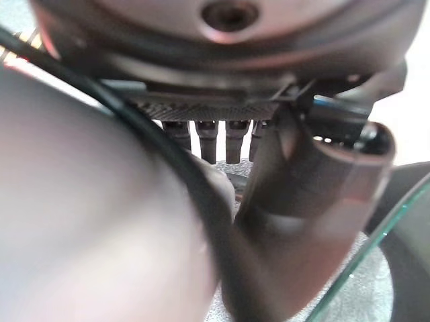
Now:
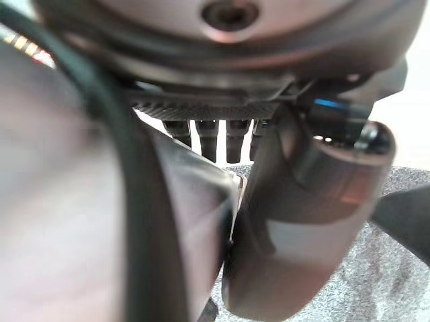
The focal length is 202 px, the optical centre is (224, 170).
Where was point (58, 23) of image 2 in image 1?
on the gripper
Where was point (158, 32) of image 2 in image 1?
on the gripper
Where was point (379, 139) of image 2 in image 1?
on the gripper
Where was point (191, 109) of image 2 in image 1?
on the gripper
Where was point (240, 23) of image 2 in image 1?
on the gripper
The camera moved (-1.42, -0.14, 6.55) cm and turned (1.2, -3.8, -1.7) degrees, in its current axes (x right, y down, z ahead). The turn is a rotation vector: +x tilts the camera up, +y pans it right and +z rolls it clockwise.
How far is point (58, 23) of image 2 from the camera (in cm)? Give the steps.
Match in image 1: it moves with the camera, so can't triangulate
Depth: about 4.4 cm
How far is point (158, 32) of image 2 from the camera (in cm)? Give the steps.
Match in image 1: it moves with the camera, so can't triangulate
Depth: about 4.7 cm
